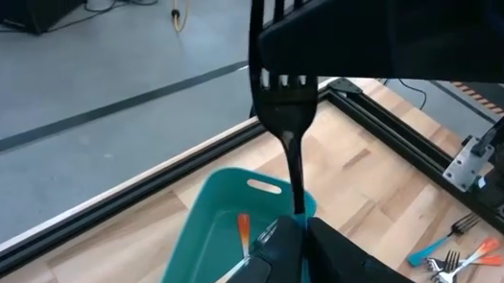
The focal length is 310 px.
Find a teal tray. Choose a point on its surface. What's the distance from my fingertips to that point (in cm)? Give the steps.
Where the fingertips would meet: at (304, 230), depth: about 11.0 cm
Teal tray: at (207, 253), depth: about 40.6 cm
Ahead = object depth - fingertip depth = 40.6 - 11.0 = 29.6 cm
Right of the fingertips: about -9.8 cm
Down from the fingertips: about 8.2 cm
Distance = sqrt(ahead^2 + right^2 + down^2) = sqrt(29.6^2 + (-9.8)^2 + 8.2^2) = 32.2 cm
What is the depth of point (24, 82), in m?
1.668
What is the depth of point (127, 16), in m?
2.290
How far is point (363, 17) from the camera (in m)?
0.080
